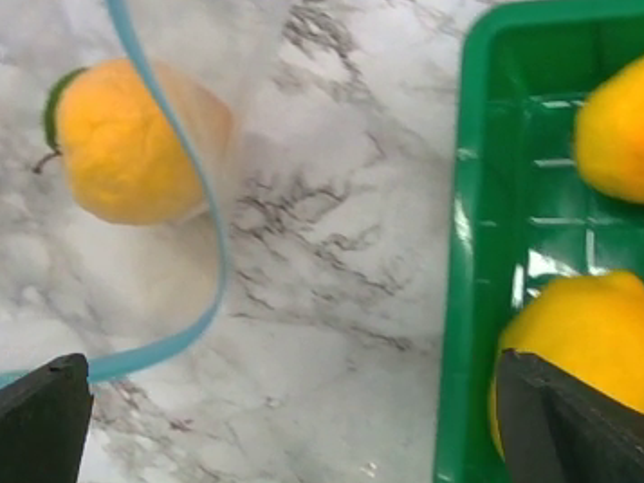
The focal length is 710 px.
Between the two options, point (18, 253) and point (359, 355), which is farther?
point (18, 253)

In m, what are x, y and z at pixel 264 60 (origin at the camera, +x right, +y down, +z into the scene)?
(-0.032, -0.100, 0.397)

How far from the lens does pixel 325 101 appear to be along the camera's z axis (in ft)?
1.235

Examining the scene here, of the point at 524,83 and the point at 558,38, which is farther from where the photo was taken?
the point at 524,83

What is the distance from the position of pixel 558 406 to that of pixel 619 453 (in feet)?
0.076

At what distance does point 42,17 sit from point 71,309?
0.665 ft

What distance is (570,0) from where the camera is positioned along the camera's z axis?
26.9 centimetres

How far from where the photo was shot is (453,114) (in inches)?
13.62

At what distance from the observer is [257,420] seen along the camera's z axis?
1.170 ft

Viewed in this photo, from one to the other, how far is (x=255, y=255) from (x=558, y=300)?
0.564ft

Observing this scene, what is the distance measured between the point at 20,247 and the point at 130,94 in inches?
7.63

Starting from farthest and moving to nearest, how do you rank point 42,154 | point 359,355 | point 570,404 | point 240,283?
point 42,154
point 240,283
point 359,355
point 570,404

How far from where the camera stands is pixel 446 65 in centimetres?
35.2

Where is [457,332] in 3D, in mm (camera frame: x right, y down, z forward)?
(50, 34, 261)

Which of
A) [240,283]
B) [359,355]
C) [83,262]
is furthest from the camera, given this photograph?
[83,262]

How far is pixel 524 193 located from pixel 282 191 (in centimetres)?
12.6

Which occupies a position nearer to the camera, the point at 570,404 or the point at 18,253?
the point at 570,404

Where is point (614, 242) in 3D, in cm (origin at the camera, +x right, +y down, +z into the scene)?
(12.5, 0.1, 30.1)

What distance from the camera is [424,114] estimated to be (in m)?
0.352

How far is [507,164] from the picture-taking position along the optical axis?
12.01 inches

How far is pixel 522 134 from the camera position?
1.067 feet

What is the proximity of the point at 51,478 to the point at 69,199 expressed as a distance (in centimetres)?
33.7

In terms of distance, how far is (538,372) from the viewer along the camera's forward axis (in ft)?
0.415
